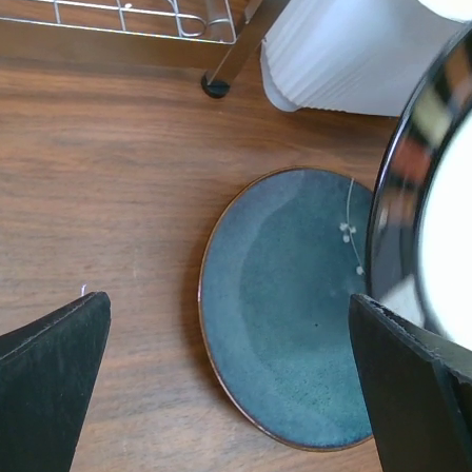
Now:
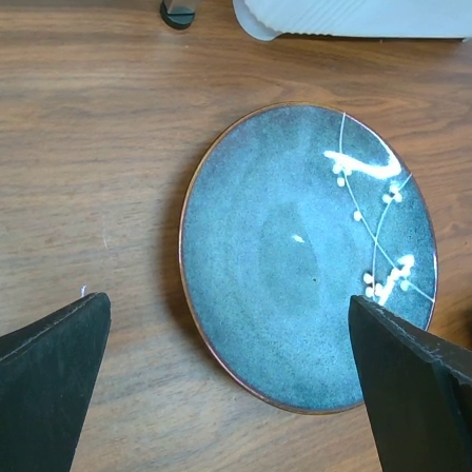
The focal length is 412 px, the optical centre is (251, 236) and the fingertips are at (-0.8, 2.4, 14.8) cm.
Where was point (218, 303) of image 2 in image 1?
[228, 337]
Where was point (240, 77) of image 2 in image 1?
[263, 141]
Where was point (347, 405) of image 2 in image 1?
[339, 445]
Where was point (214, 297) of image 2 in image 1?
[225, 331]
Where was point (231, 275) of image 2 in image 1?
[242, 313]
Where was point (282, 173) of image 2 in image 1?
[294, 226]
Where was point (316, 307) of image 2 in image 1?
[316, 350]
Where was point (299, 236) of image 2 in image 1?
[305, 284]
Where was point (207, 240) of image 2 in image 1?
[223, 279]
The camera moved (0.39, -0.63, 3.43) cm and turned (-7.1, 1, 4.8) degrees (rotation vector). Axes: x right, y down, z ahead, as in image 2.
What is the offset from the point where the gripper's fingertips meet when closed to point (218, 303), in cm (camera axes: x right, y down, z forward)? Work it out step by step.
Same point in image 1: (228, 337)
Lens distortion: small
Corrected for the turn = (228, 337) rotated by (7.1, -1, -4.8) degrees = (228, 286)
Shift in y = 286 - 303 = -17 px
Pixels from centre = 286 - 236 = 50 px
Depth = (focal length × move down - pixels from centre × move ahead) / shift = (412 × (-0.63) - 50 × 3.43) / (-17) = (-259.56 - 171.5) / (-17) = -431.06 / (-17) = 25.4 cm
Right of the camera = (x - centre x) × depth / focal length = (218 - 251) × 25.4 / 412 = -2.0 cm
Down from the camera = (y - centre y) × depth / focal length = (303 - 236) × 25.4 / 412 = 4.1 cm
From the fingertips = (right, down, depth) - fingertips = (-2.0, 4.1, 25.4) - (-0.8, 2.4, 14.8) = (-1.2, 1.7, 10.6) cm
Between the fingers? no
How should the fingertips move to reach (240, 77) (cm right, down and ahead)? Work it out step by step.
Same point in image 1: (263, 141)
Lens distortion: small
Corrected for the turn = (263, 141) rotated by (7.1, -1, -4.8) degrees = (246, 85)
Shift in y = 85 - 77 = 8 px, too small to triangulate
Depth by eye ≈ 29.9 cm
Right of the camera = (x - centre x) × depth / focal length = (240 - 251) × 29.9 / 412 = -0.8 cm
Down from the camera = (y - centre y) × depth / focal length = (77 - 236) × 29.9 / 412 = -11.5 cm
From the fingertips = (right, down, depth) - fingertips = (-0.8, -11.5, 29.9) - (-0.8, 2.4, 14.8) = (0.0, -13.9, 15.1) cm
Between the fingers? no
